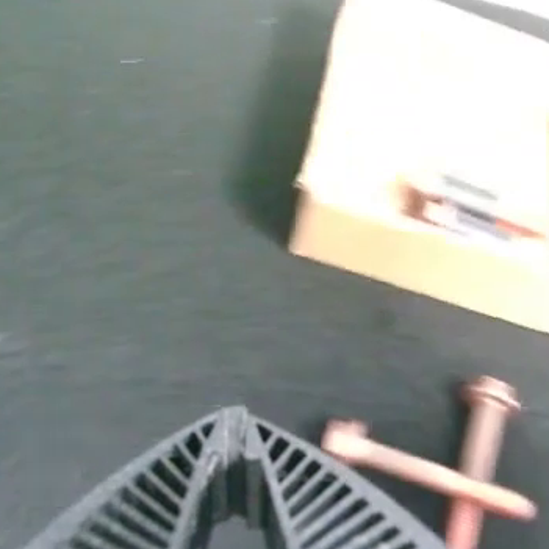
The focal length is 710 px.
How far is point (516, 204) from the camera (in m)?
0.336
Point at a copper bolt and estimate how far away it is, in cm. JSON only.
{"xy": [346, 441], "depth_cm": 25.3}
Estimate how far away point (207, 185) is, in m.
0.307
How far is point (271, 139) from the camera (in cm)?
32.9
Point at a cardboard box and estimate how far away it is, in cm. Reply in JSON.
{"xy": [434, 85], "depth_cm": 36.7}
